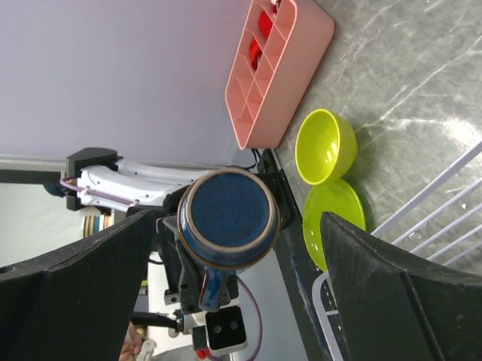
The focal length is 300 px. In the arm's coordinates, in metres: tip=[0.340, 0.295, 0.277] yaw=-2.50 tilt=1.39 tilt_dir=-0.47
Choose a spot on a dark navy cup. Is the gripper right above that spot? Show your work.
Dark navy cup: at (228, 213)
Spot straight below the gripper: right of the picture
Error right in the picture: about -0.017 m
Error up in the picture: about 0.003 m
Picture right, in the arm's axes = (cos(yaw), sin(yaw)) = (cos(-2.50), sin(-2.50)) = (-0.801, -0.598)
Picture up, in the arm's axes = (-sin(yaw), cos(yaw)) = (0.598, -0.801)
Move = error right * picture right + error up * picture up = -0.017 * (-0.801, -0.598) + 0.003 * (0.598, -0.801) = (0.015, 0.008) m
New position = tip + move = (0.340, 0.295) + (0.015, 0.008) = (0.355, 0.303) m
Length of the move = sqrt(0.015^2 + 0.008^2) = 0.017 m
Lined up (within 0.02 m)? 0.017 < 0.02, so yes
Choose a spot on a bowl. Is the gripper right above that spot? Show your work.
Bowl: at (327, 144)
Spot straight below the gripper: right of the picture
Error right in the picture: about -0.229 m
Error up in the picture: about 0.136 m
Picture right, in the arm's axes = (cos(yaw), sin(yaw)) = (cos(-2.50), sin(-2.50)) = (-0.801, -0.598)
Picture up, in the arm's axes = (-sin(yaw), cos(yaw)) = (0.598, -0.801)
Move = error right * picture right + error up * picture up = -0.229 * (-0.801, -0.598) + 0.136 * (0.598, -0.801) = (0.265, 0.028) m
New position = tip + move = (0.340, 0.295) + (0.265, 0.028) = (0.605, 0.323) m
Length of the move = sqrt(0.265^2 + 0.028^2) = 0.266 m
Lined up (within 0.02 m)? 0.266 >= 0.02, so no
